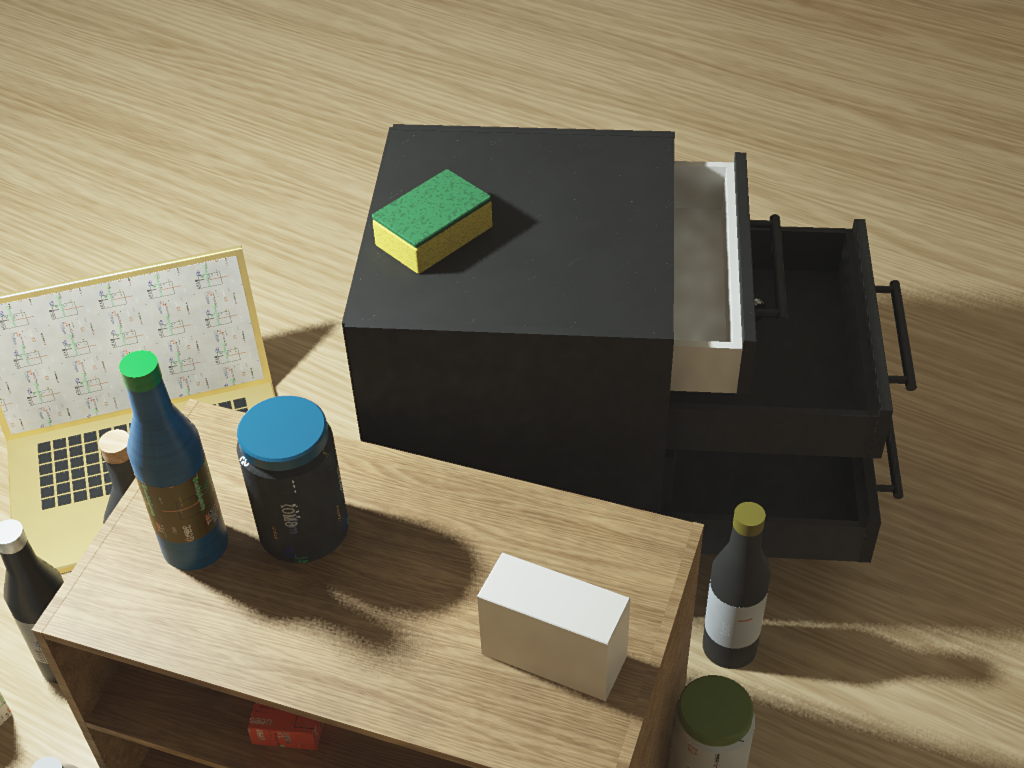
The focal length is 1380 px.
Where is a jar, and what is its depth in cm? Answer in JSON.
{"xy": [712, 725], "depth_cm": 129.3}
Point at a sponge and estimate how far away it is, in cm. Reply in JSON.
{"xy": [432, 220], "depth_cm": 130.6}
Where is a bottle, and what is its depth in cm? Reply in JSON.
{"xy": [171, 469], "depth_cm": 113.4}
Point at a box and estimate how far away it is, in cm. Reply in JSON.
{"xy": [554, 625], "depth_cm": 108.1}
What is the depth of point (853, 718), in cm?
145.4
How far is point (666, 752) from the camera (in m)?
1.401
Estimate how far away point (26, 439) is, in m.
1.745
